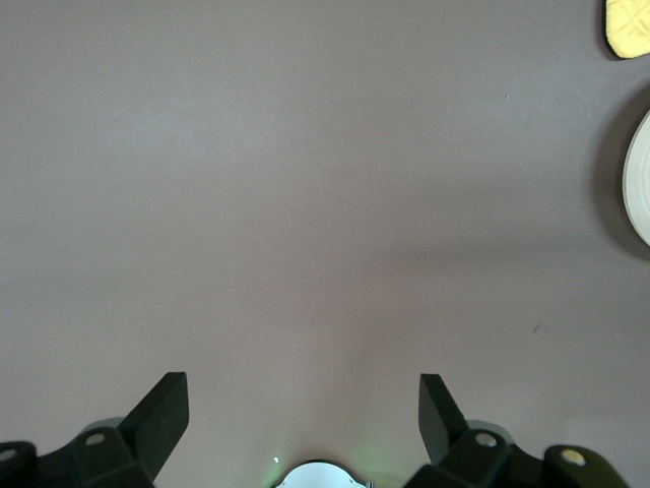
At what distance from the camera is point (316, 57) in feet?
1.843

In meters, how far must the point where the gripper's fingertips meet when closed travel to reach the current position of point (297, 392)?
0.564

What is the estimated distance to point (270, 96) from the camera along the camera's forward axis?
0.575 metres

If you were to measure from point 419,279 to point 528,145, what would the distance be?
0.260 metres

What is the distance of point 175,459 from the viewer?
2.396ft

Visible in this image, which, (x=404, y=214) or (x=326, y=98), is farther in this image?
(x=404, y=214)

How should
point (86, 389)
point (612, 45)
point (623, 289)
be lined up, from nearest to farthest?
1. point (612, 45)
2. point (623, 289)
3. point (86, 389)

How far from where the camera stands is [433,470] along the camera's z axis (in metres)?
0.087

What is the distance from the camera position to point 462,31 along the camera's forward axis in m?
0.552

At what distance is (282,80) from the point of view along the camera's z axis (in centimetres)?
57.0

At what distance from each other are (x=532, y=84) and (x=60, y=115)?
70.4cm

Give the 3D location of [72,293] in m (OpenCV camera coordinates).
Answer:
(-0.430, 0.075, 0.657)

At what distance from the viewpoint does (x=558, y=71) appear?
0.564 m

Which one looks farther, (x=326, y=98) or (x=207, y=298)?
(x=207, y=298)

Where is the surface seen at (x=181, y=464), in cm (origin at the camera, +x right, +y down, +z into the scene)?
(-27.6, 40.5, 73.3)

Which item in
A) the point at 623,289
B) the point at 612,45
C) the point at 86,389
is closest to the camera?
the point at 612,45

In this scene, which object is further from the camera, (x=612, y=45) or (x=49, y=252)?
(x=49, y=252)

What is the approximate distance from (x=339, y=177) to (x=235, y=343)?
0.330 meters

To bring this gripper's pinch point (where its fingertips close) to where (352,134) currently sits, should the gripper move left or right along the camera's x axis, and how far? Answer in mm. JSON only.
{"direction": "right", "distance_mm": 47}

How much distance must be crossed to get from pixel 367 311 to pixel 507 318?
23.4 cm

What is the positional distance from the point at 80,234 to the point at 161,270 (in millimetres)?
141

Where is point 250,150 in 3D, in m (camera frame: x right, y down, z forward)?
(-0.118, -0.147, 0.595)

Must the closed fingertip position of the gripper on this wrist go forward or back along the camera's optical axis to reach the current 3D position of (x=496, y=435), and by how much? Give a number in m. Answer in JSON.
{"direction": "back", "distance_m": 0.057}

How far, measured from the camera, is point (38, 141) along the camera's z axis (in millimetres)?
599

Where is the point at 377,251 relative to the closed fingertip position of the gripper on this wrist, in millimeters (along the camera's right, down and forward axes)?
(89, -57, 465)

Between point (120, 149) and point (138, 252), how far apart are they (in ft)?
0.534

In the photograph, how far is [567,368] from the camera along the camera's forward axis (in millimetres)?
673
